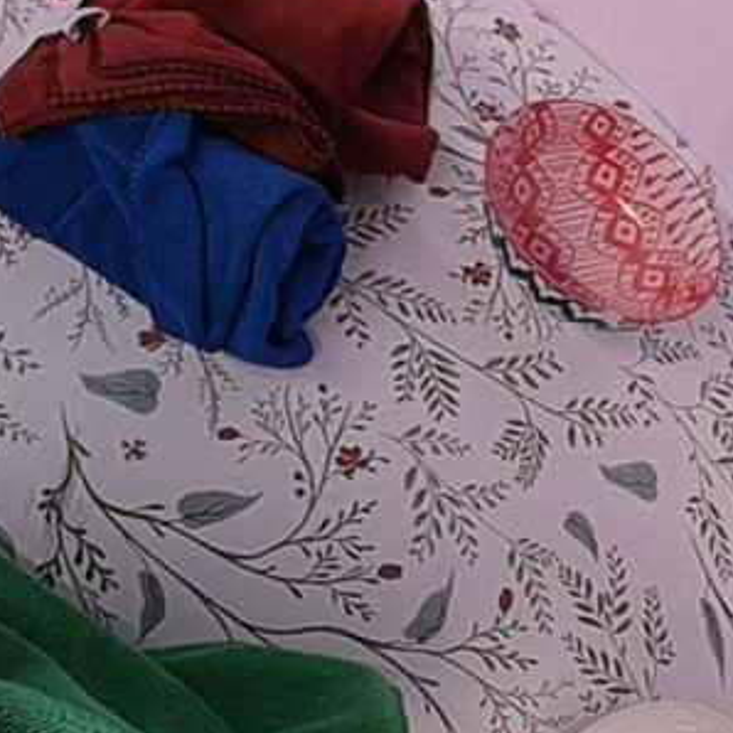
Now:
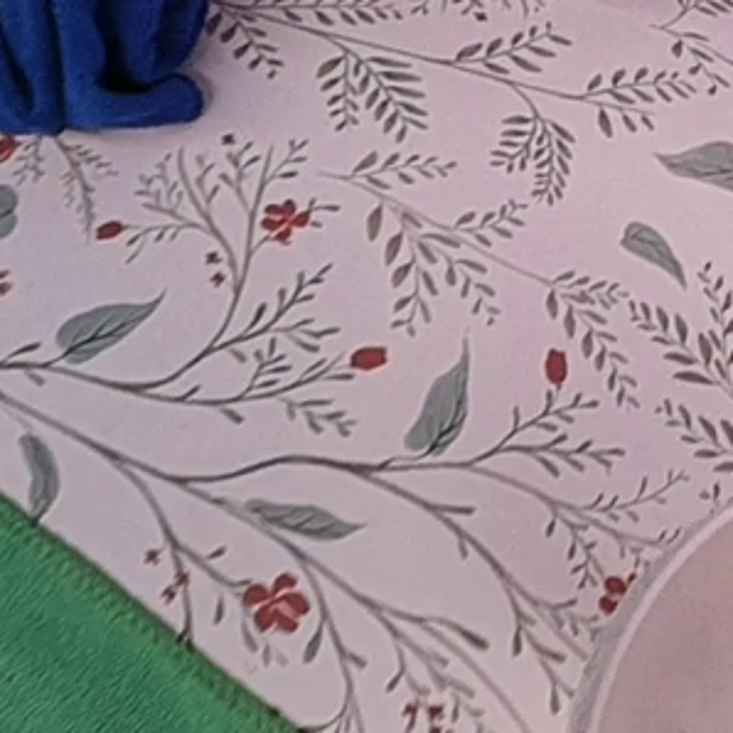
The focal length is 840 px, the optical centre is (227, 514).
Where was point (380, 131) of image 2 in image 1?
[425, 410]
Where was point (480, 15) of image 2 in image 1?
[508, 335]
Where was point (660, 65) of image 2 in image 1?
[617, 398]
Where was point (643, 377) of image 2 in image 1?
[558, 616]
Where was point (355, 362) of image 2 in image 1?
[381, 573]
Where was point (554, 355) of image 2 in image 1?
[506, 592]
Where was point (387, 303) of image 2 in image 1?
[408, 536]
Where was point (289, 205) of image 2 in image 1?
[356, 450]
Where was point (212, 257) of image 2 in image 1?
[298, 475]
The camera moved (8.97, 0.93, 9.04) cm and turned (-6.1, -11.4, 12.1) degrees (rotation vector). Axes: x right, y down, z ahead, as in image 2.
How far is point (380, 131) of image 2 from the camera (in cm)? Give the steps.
Match in image 1: (425, 410)
Lens distortion: too large to triangulate
Estimated depth ≈ 22.4 cm
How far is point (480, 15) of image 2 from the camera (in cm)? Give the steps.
Match in image 1: (508, 335)
Lens distortion: too large to triangulate
Estimated depth ≈ 22.5 cm
